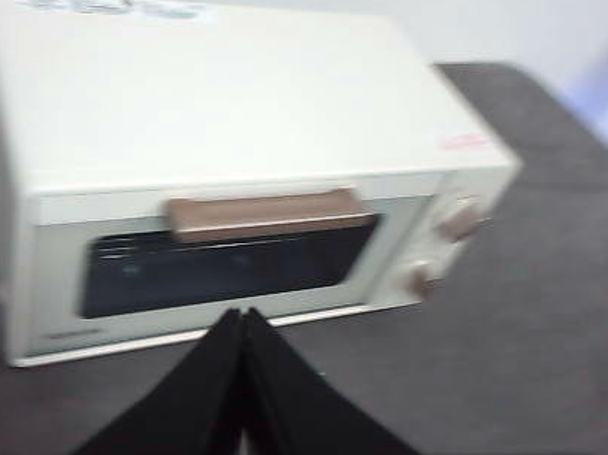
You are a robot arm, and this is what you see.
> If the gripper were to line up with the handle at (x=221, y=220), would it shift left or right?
Hmm, left.
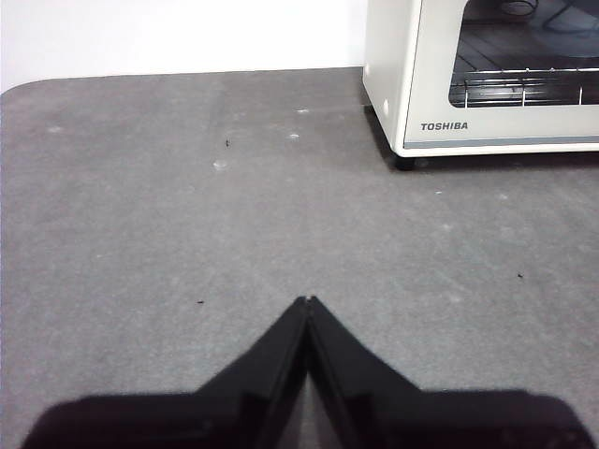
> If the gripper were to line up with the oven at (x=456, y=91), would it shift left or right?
Hmm, right.
